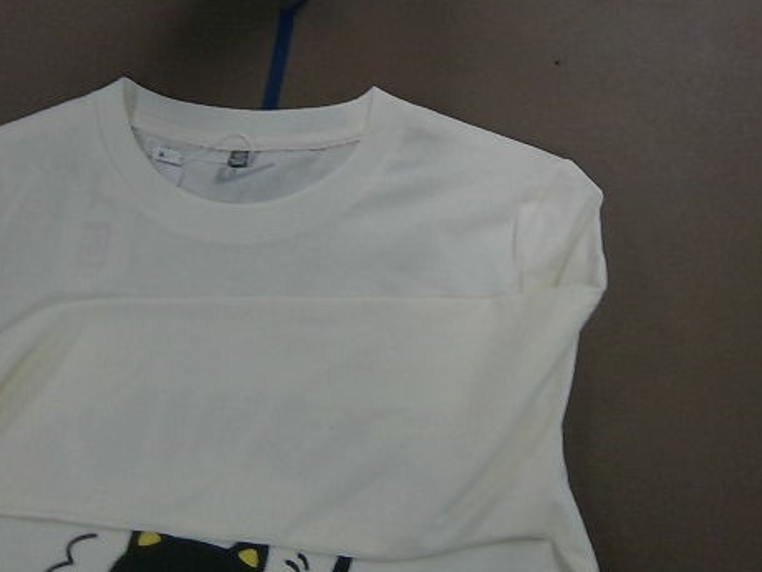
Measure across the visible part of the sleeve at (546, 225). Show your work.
True span ≈ 5.2 cm
Edge pixels: (517, 225), (600, 225)
Span in the image = 600 - 517 = 83 px
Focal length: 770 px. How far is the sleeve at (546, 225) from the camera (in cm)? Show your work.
Depth = focal length * true span / span in the image = 770 * 5.2 / 83 = 48.2 cm
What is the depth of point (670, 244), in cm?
48.0
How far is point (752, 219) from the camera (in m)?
0.48
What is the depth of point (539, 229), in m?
0.48
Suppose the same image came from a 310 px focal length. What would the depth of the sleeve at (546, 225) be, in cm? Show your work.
Depth = focal length * true span / span in the image = 310 * 5.2 / 83 = 19.4 cm
